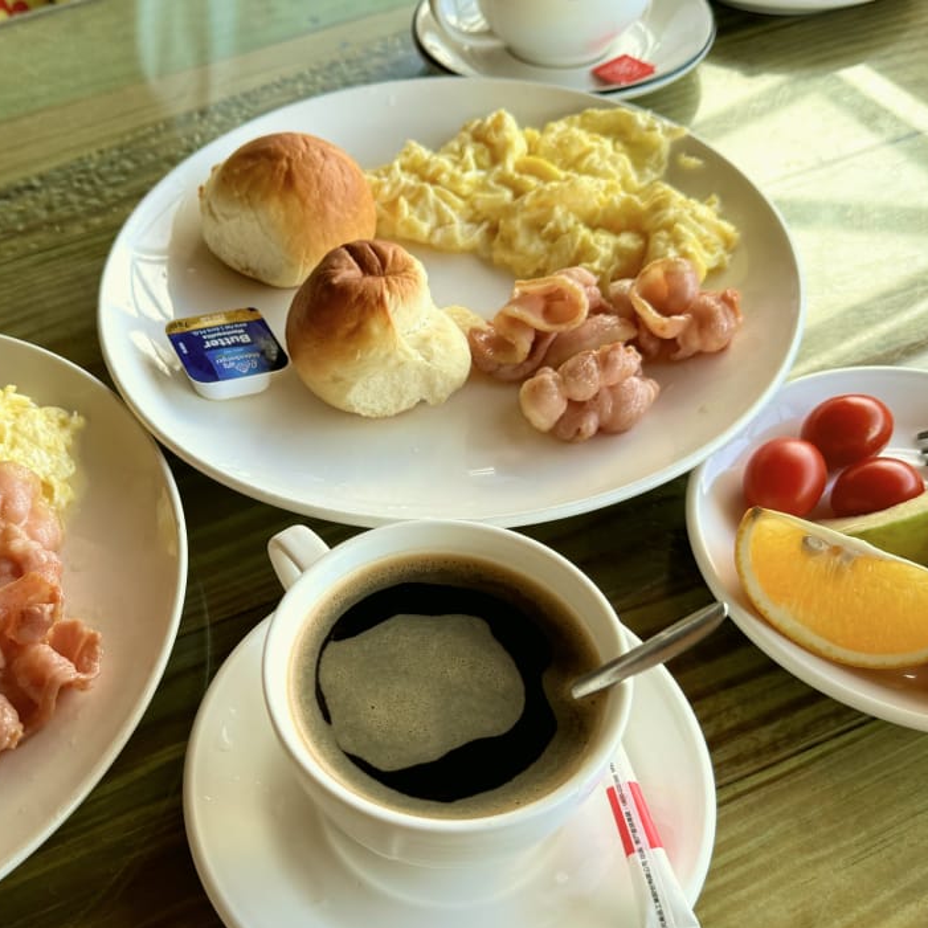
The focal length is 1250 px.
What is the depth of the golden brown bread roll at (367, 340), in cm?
46.5
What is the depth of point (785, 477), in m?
0.41
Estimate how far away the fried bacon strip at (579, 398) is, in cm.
45.2
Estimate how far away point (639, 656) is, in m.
0.29
